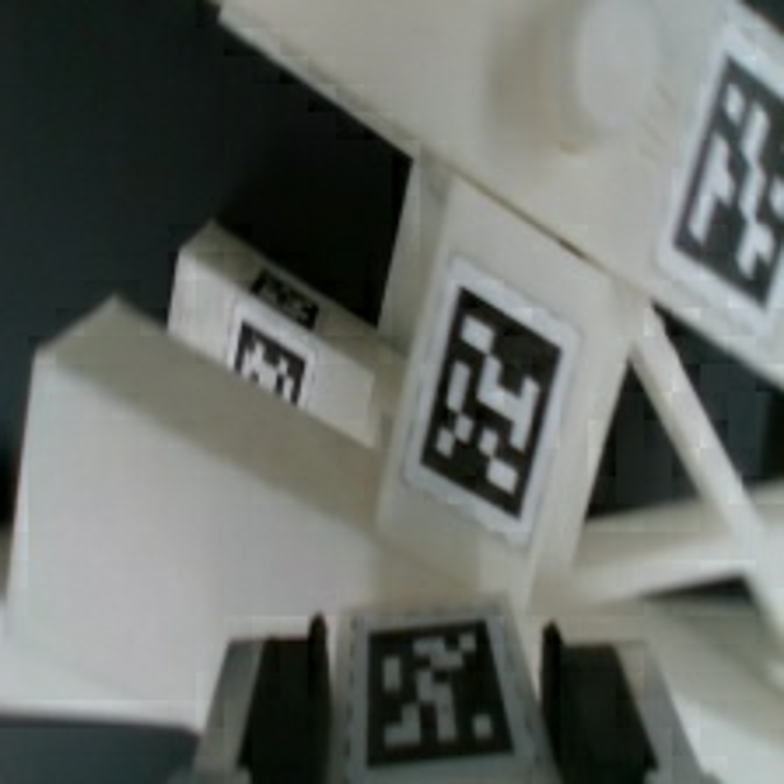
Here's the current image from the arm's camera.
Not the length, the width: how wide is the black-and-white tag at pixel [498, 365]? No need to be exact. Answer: The black-and-white tag at pixel [498, 365]: about 25 mm.
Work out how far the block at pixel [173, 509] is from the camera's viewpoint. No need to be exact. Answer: Roughly 99 mm from the viewpoint.
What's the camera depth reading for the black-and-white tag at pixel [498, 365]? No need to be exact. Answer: About 96 mm.
